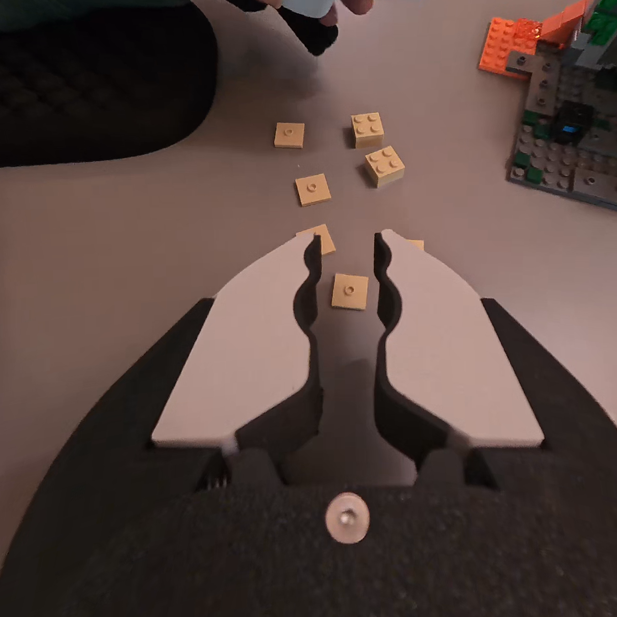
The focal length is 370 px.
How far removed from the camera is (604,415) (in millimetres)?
64

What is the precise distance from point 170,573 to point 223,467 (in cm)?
1.9

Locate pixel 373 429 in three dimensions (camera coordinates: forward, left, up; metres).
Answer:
(0.162, -0.029, -0.050)

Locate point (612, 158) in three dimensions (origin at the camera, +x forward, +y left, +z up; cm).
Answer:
(17.8, -17.0, 8.3)

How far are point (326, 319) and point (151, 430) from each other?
11.2 centimetres

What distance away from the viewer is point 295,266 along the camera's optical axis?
0.350ft

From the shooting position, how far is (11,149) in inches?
8.08

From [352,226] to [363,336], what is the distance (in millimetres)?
58

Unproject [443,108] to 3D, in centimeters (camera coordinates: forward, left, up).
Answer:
(20.3, -8.3, 12.3)

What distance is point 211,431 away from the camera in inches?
2.75

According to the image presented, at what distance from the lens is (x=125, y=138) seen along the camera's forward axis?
20.2 centimetres

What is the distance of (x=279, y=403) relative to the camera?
72mm

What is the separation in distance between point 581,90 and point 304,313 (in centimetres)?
23.4

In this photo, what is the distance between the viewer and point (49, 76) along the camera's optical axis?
0.207m

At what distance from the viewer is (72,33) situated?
0.712 feet

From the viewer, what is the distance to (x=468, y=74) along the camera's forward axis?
208mm

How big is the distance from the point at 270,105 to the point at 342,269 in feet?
0.382
